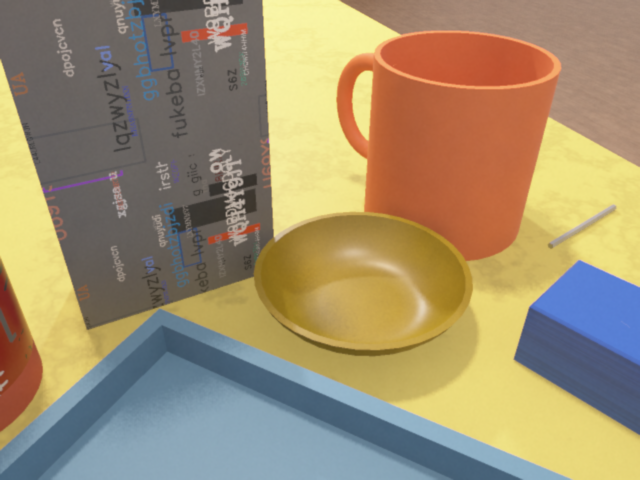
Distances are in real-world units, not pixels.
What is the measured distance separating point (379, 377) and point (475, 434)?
4.2cm

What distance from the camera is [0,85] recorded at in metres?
0.490

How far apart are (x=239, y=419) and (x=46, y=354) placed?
0.092 meters

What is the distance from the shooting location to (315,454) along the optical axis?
197 mm

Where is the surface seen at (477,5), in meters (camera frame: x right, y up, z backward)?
(1.053, 1.567, -3.780)

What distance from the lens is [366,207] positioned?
31.7cm

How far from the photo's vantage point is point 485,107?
0.243m

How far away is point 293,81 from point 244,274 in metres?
0.279

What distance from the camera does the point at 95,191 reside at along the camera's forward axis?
0.217m

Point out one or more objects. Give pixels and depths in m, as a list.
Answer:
- mug (452, 132): 0.252 m
- bowl (363, 283): 0.271 m

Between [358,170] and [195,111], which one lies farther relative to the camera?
[358,170]

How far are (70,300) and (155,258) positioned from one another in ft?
0.175

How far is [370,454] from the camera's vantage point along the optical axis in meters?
0.197

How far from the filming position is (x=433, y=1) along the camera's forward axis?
386.1 cm

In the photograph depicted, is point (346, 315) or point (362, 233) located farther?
point (362, 233)

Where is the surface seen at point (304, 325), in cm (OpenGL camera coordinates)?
(-0.7, -3.7, -24.4)

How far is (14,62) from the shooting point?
18.1 cm

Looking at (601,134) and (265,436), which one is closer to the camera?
(265,436)
